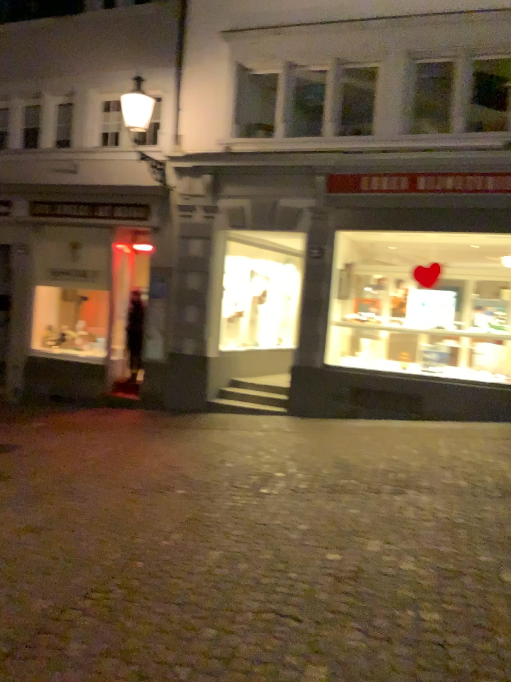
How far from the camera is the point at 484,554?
337 centimetres

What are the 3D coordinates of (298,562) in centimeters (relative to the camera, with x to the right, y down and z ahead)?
(25, 132, 329)

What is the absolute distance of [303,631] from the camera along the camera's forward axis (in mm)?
2531

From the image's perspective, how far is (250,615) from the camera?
269 centimetres

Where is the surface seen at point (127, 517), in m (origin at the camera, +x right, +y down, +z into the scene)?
(-0.92, 1.33, 4.13)

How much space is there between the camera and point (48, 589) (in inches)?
120

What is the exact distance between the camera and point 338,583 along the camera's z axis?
3.01 metres

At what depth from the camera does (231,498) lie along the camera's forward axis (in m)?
4.45

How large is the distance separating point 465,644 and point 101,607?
66.8 inches

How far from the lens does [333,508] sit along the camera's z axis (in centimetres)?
423

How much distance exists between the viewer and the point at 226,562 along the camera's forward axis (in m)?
3.31

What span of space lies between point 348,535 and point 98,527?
171cm

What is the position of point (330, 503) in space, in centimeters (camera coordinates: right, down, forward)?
(58, 130, 434)

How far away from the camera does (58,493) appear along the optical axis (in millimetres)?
4652
